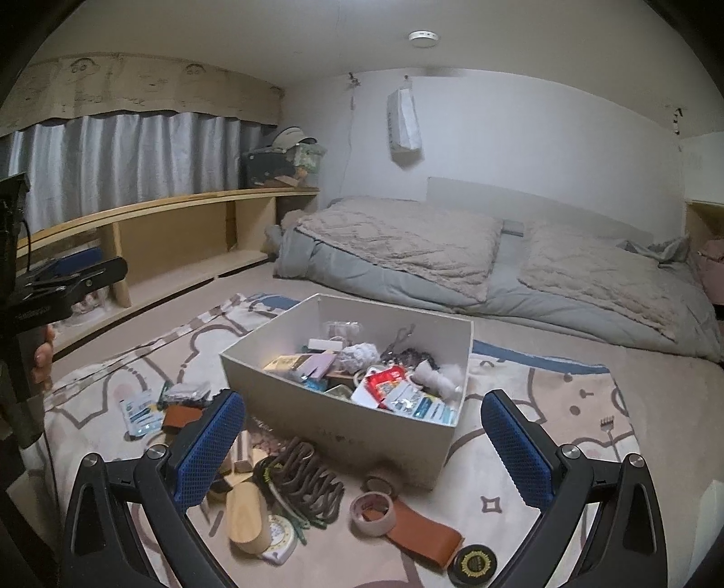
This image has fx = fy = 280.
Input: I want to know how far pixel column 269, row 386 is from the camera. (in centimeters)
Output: I'd estimate 30.6 centimetres.
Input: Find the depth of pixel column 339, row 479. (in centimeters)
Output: That's 28.8 centimetres.
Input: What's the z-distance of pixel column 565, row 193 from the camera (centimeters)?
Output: 88.6 centimetres from the camera.
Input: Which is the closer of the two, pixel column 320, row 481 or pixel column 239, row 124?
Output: Pixel column 320, row 481.
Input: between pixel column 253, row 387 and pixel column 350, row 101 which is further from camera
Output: Pixel column 350, row 101, I'd say.
